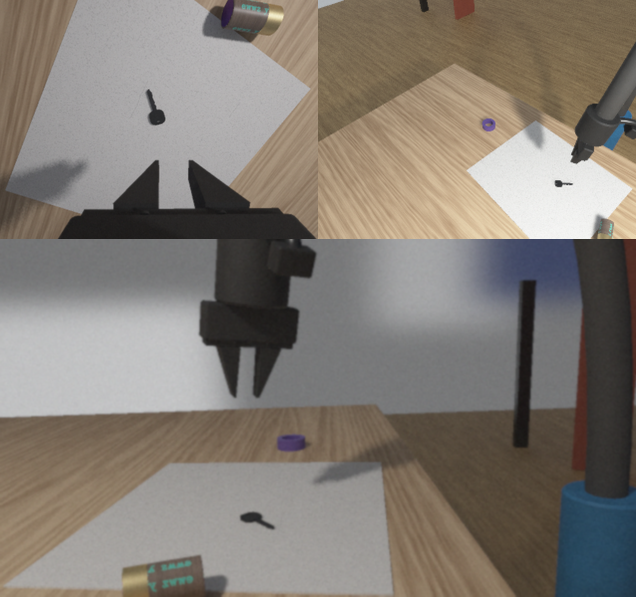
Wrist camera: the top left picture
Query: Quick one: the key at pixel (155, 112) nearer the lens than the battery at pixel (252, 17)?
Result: no
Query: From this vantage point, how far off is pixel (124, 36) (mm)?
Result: 233 millimetres
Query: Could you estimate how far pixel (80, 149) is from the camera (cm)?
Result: 28.7 centimetres
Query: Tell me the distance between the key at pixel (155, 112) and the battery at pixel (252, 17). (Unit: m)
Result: 0.166 metres
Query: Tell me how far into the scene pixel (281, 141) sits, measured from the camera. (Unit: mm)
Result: 315 millimetres
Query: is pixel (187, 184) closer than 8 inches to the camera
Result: no
